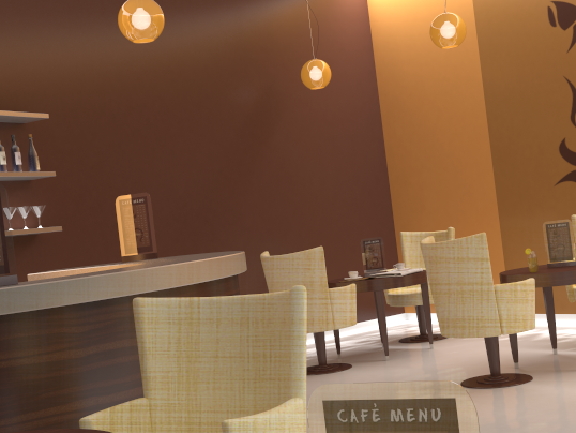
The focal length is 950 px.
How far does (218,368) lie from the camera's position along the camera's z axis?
330 centimetres

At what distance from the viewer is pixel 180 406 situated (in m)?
3.29

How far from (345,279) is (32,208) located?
263 cm

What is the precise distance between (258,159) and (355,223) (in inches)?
55.4

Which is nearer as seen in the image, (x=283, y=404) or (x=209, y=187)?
(x=283, y=404)

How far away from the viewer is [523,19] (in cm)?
877

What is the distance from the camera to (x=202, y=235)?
885 centimetres

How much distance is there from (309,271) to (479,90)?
3027mm

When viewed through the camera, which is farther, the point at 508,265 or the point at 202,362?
the point at 508,265

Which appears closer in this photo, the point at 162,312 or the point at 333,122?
the point at 162,312

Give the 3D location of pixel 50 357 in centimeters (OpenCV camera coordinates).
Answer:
(-92, 55, 369)

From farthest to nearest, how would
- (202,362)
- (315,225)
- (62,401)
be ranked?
(315,225) > (62,401) > (202,362)

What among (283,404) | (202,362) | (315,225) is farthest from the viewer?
(315,225)

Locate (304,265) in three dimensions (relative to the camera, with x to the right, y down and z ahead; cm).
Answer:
(13, 38, 740)

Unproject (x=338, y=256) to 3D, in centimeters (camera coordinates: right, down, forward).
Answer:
(53, 42, 995)

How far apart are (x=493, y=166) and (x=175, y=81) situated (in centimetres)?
316

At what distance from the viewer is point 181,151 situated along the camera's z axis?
877cm

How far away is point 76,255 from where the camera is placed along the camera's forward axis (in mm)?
7731

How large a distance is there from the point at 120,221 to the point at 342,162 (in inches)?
177

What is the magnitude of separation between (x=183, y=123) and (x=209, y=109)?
1.17 ft

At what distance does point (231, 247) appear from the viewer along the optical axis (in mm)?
9081

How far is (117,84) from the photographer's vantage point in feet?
27.2

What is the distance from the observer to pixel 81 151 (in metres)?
7.89
